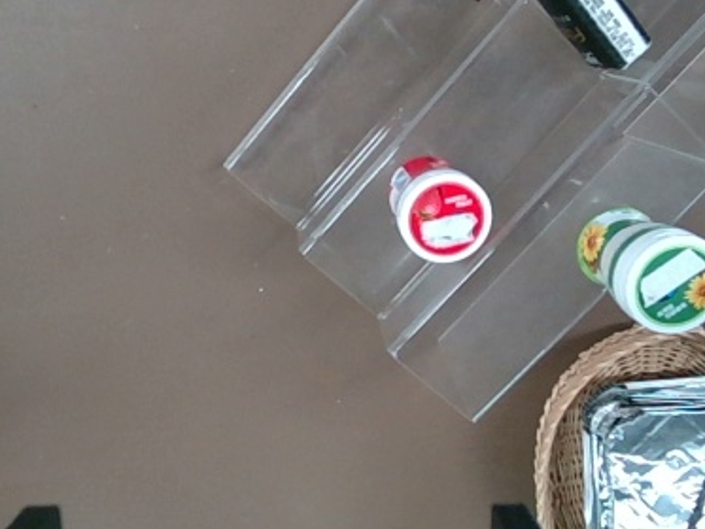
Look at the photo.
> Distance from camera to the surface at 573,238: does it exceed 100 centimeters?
no
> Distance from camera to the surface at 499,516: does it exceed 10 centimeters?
yes
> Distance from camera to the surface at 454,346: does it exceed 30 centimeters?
yes
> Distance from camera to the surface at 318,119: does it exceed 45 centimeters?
yes
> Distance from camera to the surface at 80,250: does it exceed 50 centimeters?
yes
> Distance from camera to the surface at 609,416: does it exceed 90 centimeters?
no
